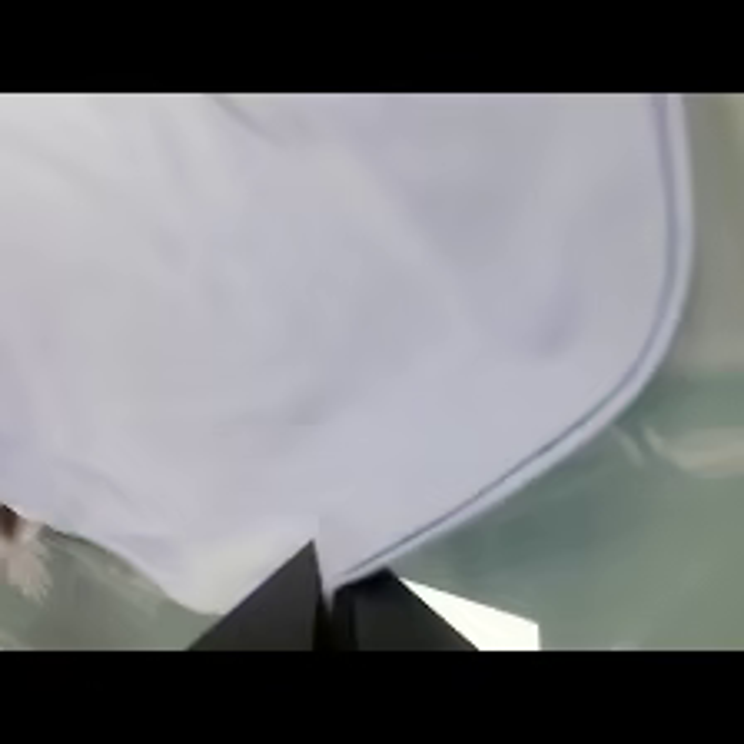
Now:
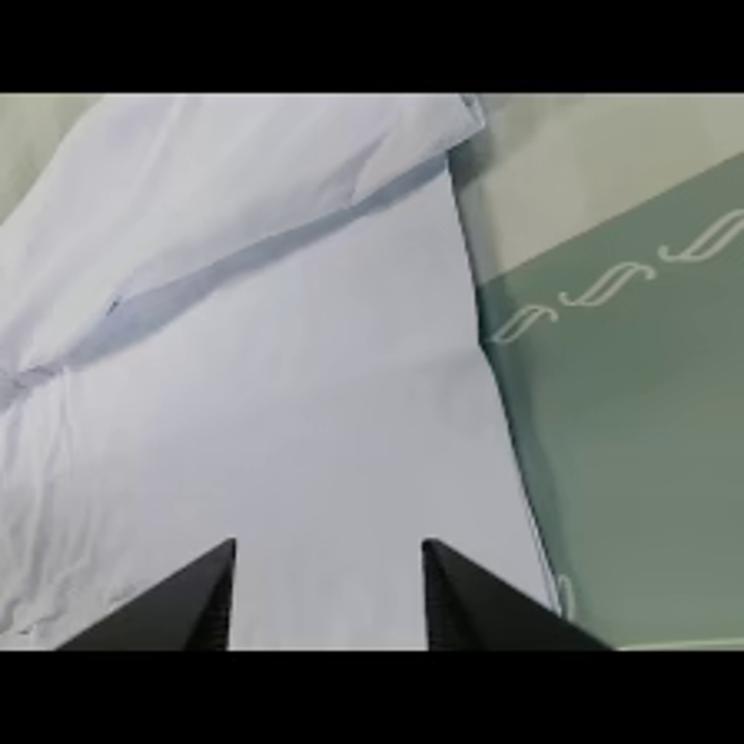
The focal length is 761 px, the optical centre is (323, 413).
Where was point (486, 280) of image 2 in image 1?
out of view
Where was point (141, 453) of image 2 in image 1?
[144, 356]
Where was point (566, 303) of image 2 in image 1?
out of view
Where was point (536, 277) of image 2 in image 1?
out of view
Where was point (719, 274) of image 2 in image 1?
out of view
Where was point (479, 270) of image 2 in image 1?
out of view
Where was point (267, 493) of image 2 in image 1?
[329, 491]
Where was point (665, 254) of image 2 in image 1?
out of view
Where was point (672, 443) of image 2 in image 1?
out of view
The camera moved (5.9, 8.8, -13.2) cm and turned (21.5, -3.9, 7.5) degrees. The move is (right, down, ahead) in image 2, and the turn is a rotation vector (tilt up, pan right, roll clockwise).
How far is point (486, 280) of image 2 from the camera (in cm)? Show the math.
Same point in image 1: out of view, so can't triangulate
Depth by eye ≈ 27.6 cm
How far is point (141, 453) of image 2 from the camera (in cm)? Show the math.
Same point in image 1: (144, 356)
Lens distortion: small
With the camera's turn undone = (144, 356) rotated by (-21.5, 3.9, -7.5) degrees = (204, 669)
Disparity in y = 669 - 453 = 216 px
Pixels from centre = 669 - 413 = 256 px
Depth = (focal length × move down - pixels from centre × move ahead) / disparity = (761 × 8.8 - 256 × (-13.2)) / 216 = (6696.8 - (-3379.2)) / 216 = 10076 / 216 = 46.6 cm
